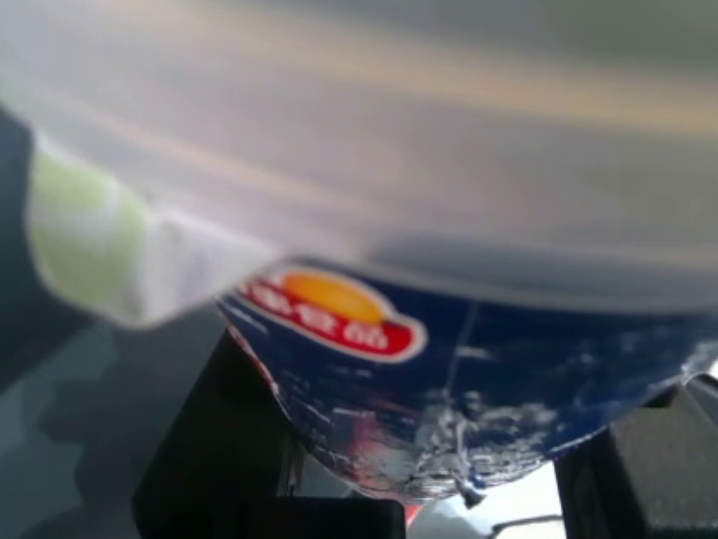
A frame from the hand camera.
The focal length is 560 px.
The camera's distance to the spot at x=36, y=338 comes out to 244 millimetres.
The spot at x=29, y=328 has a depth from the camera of 246 millimetres.
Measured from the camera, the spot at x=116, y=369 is 243 millimetres away.
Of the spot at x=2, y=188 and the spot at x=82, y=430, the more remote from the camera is the spot at x=2, y=188.
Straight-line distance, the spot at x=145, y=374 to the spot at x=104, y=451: 34 millimetres.
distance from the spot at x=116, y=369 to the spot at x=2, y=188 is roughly 116 millimetres
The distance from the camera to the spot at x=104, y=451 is 226 millimetres.
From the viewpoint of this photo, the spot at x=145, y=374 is 244 millimetres away.
